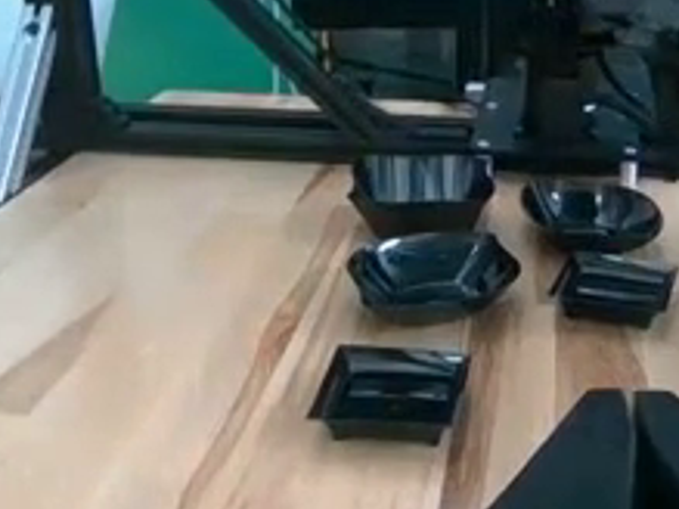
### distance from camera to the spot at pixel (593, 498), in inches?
3.0 inches

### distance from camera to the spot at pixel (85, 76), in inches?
30.6 inches

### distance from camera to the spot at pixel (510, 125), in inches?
28.9 inches

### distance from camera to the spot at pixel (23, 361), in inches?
19.8 inches

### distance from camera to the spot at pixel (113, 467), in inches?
16.4 inches

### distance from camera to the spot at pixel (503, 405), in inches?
17.4 inches

